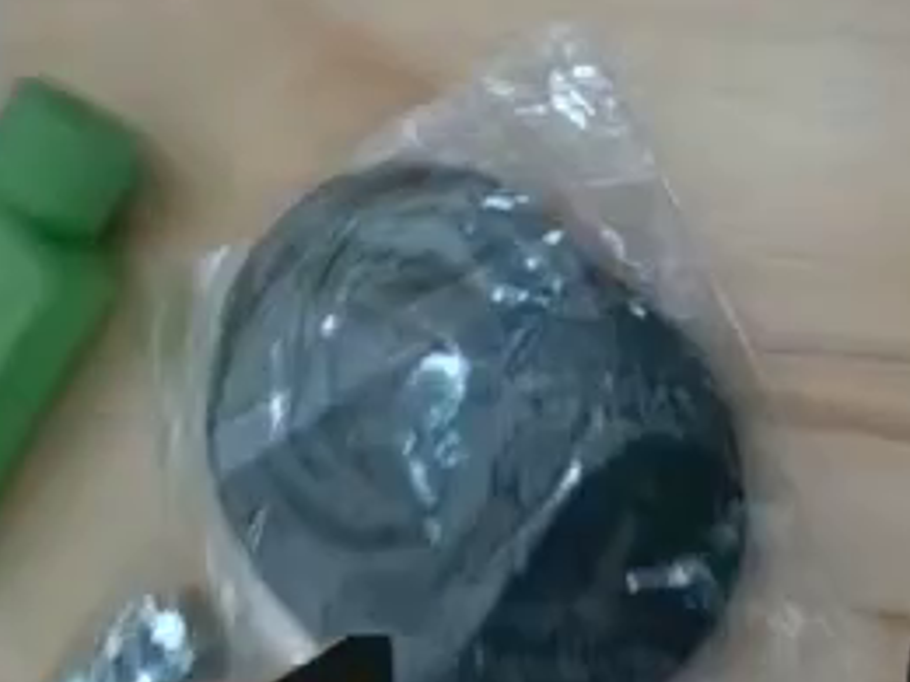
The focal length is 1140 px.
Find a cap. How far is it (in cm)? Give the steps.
Pixel: (57, 162)
Endpoints: (28, 214), (92, 106)
Size in the image = sqrt((92 - 28)**2 + (214 - 106)**2) = 126 px
True size ~ 2.1 cm
Distance from the camera = focal length * true size / size in the image = 1140 * 2.1 / 126 = 19.0 cm
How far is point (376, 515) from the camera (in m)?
0.177
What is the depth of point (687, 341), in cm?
16.4
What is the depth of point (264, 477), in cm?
18.6
